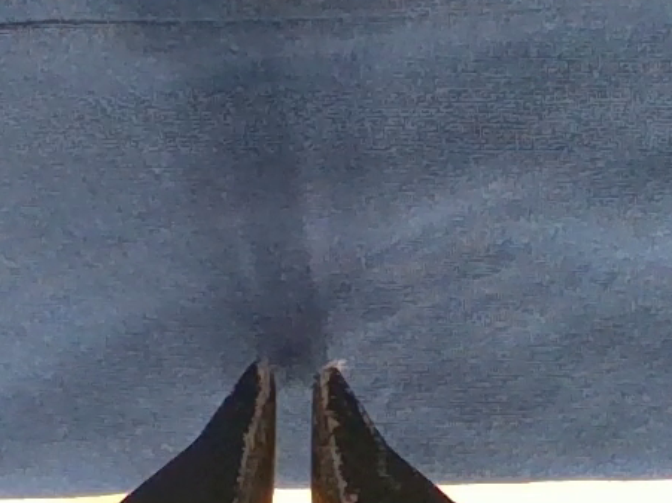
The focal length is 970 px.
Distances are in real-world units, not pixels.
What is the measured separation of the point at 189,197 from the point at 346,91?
0.029m

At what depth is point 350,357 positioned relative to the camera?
0.159m

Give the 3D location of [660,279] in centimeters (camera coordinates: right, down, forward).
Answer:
(4.8, 0.4, 14.4)

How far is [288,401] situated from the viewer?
6.53 inches

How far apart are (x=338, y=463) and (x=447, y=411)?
0.220ft

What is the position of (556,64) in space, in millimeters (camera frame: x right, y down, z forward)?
(26, -22, 118)

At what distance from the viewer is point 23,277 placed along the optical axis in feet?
0.497

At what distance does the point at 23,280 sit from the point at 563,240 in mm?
83

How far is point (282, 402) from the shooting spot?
0.166 meters

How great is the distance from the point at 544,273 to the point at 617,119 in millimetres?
29

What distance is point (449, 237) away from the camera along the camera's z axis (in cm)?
14.0

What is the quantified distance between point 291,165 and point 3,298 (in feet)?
0.190

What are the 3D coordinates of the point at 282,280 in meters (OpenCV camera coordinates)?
(-0.008, 0.004, 0.148)

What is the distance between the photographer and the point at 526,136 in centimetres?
12.6

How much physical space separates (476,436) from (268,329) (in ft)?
0.138

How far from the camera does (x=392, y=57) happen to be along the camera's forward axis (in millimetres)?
117

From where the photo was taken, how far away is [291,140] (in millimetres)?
128

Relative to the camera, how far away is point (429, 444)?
17.0 centimetres
